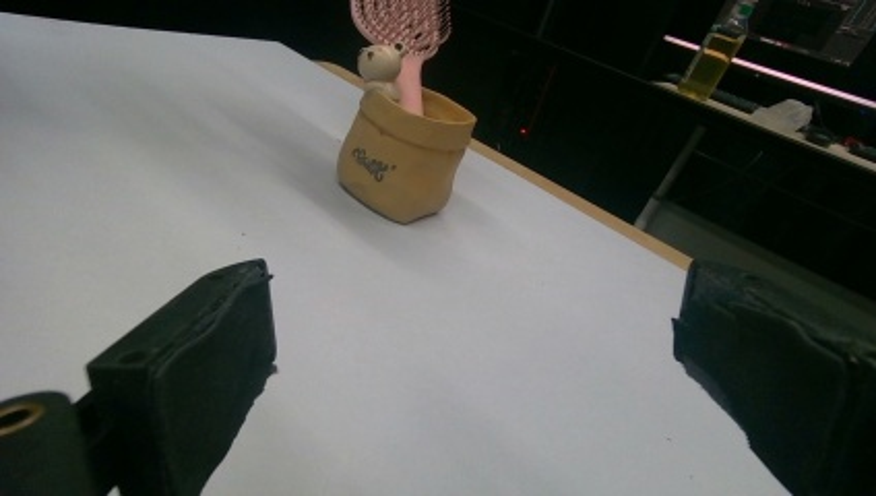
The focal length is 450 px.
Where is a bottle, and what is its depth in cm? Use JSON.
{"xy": [726, 36], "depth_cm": 104.9}
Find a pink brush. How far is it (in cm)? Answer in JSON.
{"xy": [410, 23], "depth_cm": 32.2}
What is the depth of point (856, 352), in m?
0.055
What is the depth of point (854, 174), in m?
0.856
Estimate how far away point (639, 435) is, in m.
0.212
